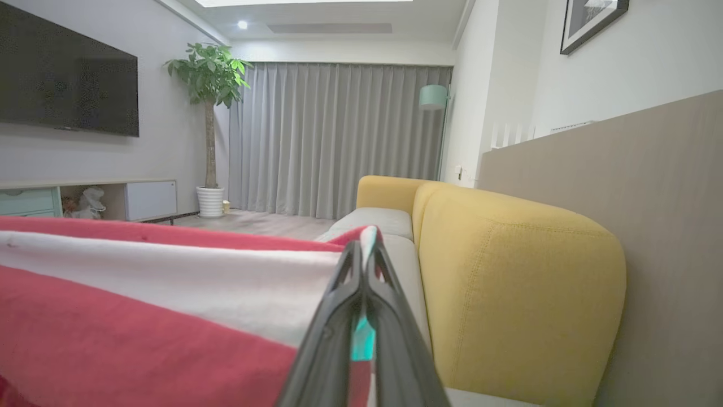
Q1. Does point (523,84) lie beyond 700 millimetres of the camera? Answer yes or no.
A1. yes

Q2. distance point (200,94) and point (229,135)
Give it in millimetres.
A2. 825 millimetres

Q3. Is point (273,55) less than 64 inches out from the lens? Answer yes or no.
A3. no

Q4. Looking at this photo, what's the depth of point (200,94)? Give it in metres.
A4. 3.166 metres

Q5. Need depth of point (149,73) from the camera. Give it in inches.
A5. 104.2 inches

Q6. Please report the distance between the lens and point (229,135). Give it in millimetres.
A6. 3958 millimetres

